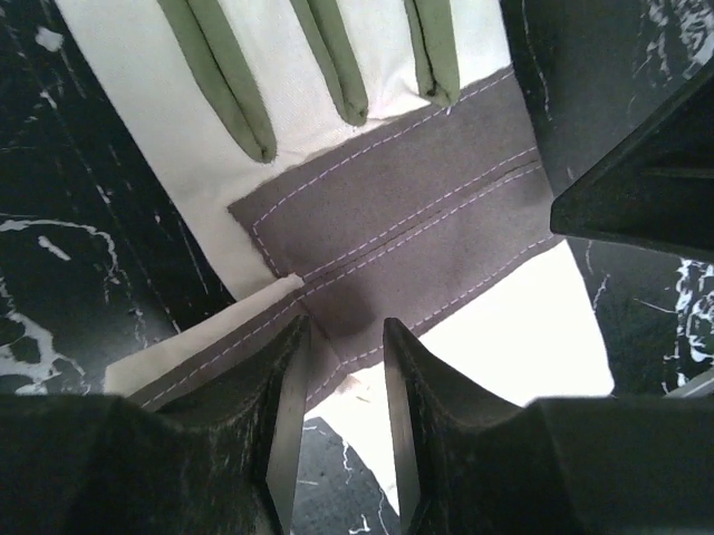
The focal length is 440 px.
Let me know the depth of point x=451, y=125. A rough figure will do.
16 centimetres
What's the range from the camera to point x=437, y=503? A rough figure will do.
6 centimetres
Does point x=591, y=159 fall at a range of less than 10 centimetres from the camera? (Y/N)
N
Please report the distance between the lens and point x=38, y=309. A rough figure will do.
15 centimetres
Point x=176, y=312 is how far from the camera? A rough figure will do.
16 centimetres
Point x=597, y=285 vs point x=405, y=210: is the first one farther from the camera? (Y/N)
Y
